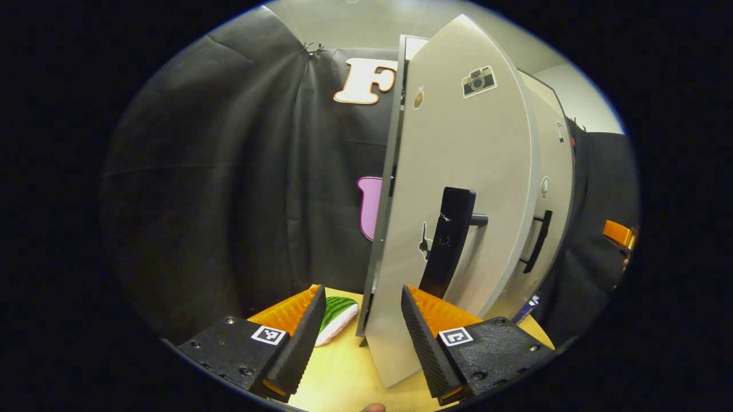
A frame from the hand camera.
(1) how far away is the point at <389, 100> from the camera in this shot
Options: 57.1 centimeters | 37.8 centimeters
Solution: 57.1 centimeters
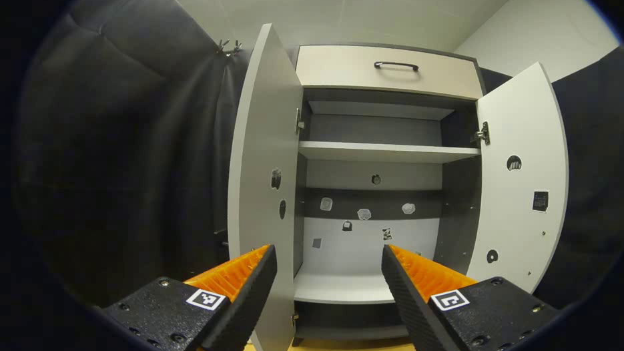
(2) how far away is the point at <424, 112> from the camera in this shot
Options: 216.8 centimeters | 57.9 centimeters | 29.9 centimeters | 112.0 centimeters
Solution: 57.9 centimeters
